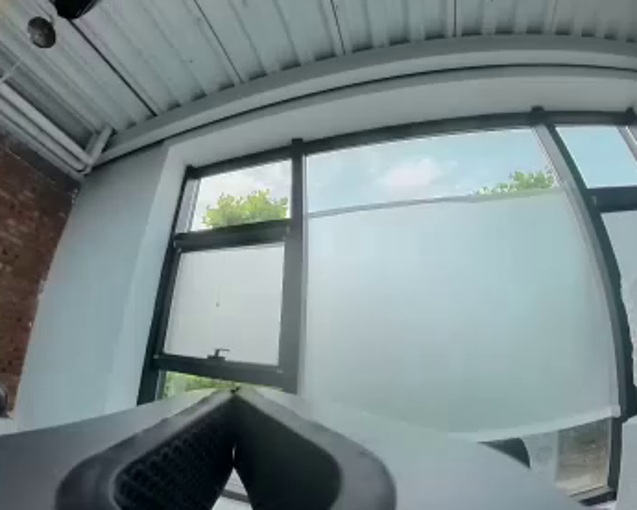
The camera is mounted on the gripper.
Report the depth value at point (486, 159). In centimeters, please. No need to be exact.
173
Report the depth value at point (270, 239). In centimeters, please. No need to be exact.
167
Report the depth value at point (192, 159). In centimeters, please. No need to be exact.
198
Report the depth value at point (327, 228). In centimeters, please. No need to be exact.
171
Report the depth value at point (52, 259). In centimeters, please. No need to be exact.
164
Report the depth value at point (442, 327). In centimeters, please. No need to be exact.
140
